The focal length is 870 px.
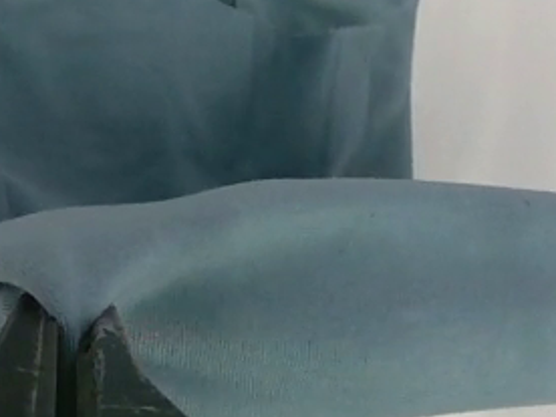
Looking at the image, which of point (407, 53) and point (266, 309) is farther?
point (407, 53)

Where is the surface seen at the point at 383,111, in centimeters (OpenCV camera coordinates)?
(4.6, -4.5, 42.5)

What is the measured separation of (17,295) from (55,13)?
0.193 m

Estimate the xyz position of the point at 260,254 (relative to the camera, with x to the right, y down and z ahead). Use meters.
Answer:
(-0.004, 0.009, 0.172)

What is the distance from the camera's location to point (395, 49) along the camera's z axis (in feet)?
1.417

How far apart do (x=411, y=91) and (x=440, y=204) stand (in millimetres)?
258

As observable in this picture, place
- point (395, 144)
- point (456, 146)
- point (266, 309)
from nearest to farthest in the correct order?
point (266, 309), point (395, 144), point (456, 146)

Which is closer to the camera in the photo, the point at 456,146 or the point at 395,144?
the point at 395,144

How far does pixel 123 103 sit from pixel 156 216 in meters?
0.177

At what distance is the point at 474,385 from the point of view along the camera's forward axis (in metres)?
0.224

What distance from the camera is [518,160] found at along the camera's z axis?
52.3cm

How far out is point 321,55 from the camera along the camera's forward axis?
1.276 ft

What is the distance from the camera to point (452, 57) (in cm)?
47.4

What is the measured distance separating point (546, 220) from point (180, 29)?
170 millimetres

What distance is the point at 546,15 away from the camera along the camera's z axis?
1.737 ft

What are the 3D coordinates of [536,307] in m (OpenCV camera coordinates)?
(0.059, 0.024, 0.227)

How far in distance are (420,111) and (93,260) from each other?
1.100 ft

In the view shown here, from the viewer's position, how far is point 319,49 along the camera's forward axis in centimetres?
38.9

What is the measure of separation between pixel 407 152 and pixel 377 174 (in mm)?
24

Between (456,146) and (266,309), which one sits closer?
(266,309)

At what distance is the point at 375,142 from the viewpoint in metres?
0.423

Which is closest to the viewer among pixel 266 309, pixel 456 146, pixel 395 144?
pixel 266 309

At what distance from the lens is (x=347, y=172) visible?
0.411 metres
